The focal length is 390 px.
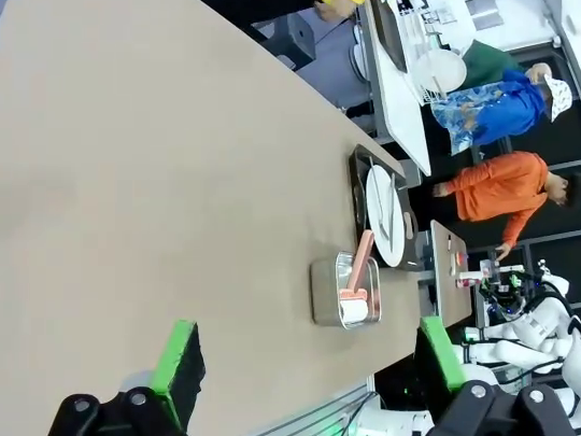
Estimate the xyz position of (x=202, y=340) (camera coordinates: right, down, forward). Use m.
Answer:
(-0.099, 0.137, 0.417)

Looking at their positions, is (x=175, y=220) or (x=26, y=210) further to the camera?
(x=175, y=220)

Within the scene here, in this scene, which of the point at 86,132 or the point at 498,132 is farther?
the point at 498,132

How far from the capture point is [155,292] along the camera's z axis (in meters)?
0.378

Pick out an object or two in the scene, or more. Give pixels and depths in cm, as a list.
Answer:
- bare table (123, 192): 36.5 cm

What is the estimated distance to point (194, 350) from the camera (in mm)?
133

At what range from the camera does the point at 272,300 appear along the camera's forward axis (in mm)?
537

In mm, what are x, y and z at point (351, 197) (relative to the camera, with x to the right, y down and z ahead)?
(131, -44, 833)

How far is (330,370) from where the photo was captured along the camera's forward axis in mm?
638

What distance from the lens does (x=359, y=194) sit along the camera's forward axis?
0.843 metres

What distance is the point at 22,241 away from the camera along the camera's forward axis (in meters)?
0.268

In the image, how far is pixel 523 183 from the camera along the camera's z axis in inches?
77.64

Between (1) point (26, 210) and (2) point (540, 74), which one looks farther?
(2) point (540, 74)

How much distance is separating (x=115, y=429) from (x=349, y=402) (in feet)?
3.333

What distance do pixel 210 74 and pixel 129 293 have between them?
12.35 inches

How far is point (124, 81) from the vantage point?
0.382 m

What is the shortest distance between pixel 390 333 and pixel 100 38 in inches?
33.47

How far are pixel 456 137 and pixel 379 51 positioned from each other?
1024 millimetres
